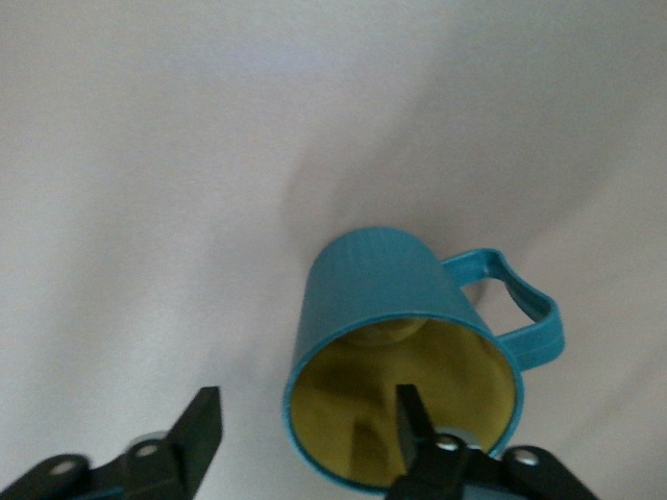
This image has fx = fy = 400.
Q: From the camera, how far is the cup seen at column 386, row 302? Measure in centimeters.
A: 12.3
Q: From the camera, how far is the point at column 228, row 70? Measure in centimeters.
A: 18.1
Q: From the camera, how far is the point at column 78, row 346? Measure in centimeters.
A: 23.1
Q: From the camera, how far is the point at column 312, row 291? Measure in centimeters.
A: 17.4
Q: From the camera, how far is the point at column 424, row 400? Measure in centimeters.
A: 17.7
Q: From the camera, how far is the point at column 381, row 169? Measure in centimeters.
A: 19.9
